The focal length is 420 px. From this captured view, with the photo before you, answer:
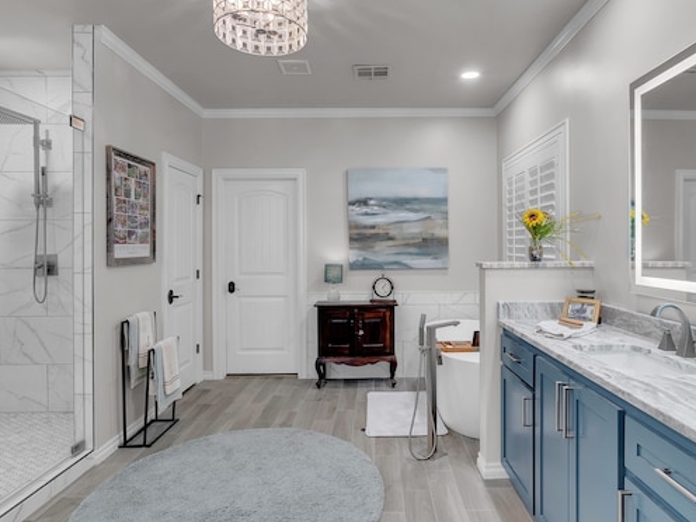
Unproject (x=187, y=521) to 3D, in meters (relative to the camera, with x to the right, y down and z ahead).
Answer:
(-0.79, 1.28, 2.09)

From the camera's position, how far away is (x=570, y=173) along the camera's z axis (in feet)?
9.05

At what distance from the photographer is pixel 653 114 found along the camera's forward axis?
75.9 inches

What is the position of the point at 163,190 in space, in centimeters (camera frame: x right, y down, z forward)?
(-158, -61, 358)

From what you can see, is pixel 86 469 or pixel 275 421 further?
pixel 275 421

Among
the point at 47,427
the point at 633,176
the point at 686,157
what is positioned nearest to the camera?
the point at 686,157

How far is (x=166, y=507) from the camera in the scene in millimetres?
2210

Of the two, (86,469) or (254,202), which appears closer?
(86,469)

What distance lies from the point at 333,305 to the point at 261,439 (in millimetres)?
1468

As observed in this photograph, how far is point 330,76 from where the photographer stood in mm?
3532

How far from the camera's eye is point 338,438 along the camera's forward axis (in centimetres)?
306

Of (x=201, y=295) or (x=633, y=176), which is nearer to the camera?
(x=633, y=176)

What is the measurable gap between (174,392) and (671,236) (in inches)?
126

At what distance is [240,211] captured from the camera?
448 centimetres

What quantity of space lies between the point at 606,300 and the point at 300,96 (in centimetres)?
306

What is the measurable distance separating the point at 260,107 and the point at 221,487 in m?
3.45

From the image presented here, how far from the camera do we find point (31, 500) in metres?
2.20

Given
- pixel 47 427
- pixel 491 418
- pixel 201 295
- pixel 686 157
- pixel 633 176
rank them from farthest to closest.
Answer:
pixel 201 295, pixel 47 427, pixel 491 418, pixel 633 176, pixel 686 157

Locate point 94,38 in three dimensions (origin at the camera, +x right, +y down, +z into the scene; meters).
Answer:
(-1.66, -1.46, 2.70)

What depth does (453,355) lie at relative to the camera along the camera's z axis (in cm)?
312

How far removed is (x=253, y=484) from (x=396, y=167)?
3192 millimetres

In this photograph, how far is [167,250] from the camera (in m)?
3.66

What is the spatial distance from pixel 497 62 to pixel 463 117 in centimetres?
113
